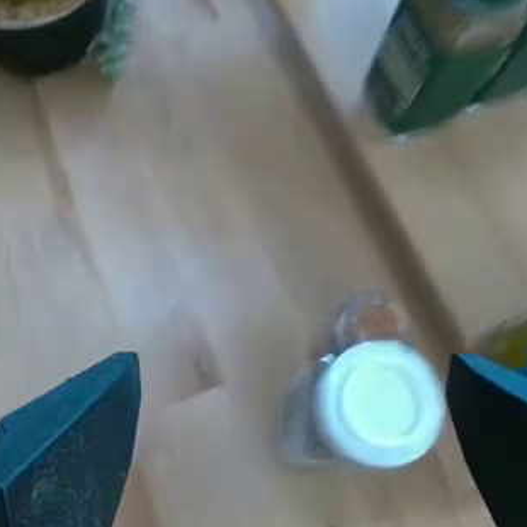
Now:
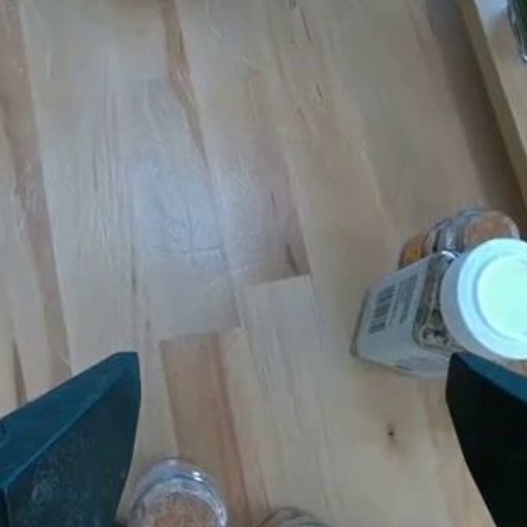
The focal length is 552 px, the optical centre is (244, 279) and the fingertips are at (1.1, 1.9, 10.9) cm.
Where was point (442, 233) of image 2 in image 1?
[337, 325]
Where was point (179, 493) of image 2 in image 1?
out of view
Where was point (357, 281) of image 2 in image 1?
[272, 380]
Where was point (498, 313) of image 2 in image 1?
[367, 421]
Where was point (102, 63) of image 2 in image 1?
out of view
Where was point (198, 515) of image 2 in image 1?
out of view
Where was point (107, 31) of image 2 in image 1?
out of view
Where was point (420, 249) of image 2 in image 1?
[324, 339]
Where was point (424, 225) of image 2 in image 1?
[330, 311]
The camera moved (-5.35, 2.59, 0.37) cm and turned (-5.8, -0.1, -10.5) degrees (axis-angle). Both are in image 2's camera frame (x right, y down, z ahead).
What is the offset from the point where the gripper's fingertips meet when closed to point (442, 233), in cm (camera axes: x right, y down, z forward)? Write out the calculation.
Same point in image 1: (337, 325)
Lens distortion: small
Corrected for the turn = (337, 325) rotated by (5.8, 0.1, 10.5) degrees = (333, 286)
Disparity in x = 333 - 442 = -109 px
Pixels from centre = 333 - 244 = 89 px
Depth = (focal length * move right - pixels from centre * move ahead) / disparity = (552 * (-5.35) - 89 * 0.37) / (-109) = (-2953.2 - 32.93) / (-109) = -2986.13 / (-109) = 27.4 cm
Right of the camera = (x - centre x) * depth / focal length = (442 - 244) * 27.4 / 552 = 9.8 cm
Down from the camera = (y - centre y) * depth / focal length = (233 - 279) * 27.4 / 552 = -2.3 cm
From the fingertips = (right, down, depth) - fingertips = (9.8, -2.3, 27.4) - (1.1, 1.9, 10.9) = (8.7, -4.2, 16.5) cm
Between the fingers? no
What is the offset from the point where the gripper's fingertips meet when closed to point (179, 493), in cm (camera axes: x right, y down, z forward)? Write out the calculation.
Same point in image 1: out of view, so can't triangulate
Estimated depth: about 21.2 cm
Right of the camera = (x - centre x) * depth / focal length = (179 - 244) * 21.2 / 552 = -2.5 cm
Down from the camera = (y - centre y) * depth / focal length = (493 - 279) * 21.2 / 552 = 8.2 cm
From the fingertips = (right, down, depth) - fingertips = (-2.5, 8.2, 21.2) - (1.1, 1.9, 10.9) = (-3.6, 6.3, 10.3) cm
Between the fingers? no
